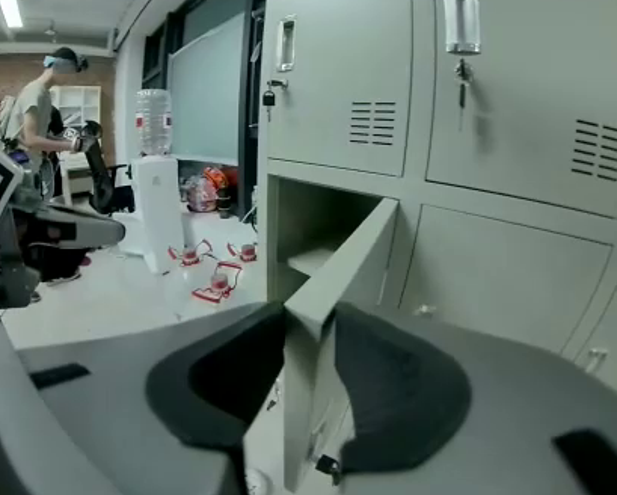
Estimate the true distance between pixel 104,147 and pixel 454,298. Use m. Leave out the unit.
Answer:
4.823
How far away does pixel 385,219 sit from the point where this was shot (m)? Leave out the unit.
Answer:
0.235
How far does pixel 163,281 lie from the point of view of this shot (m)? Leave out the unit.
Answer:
1.526
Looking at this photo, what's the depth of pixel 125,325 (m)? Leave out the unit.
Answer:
1.167
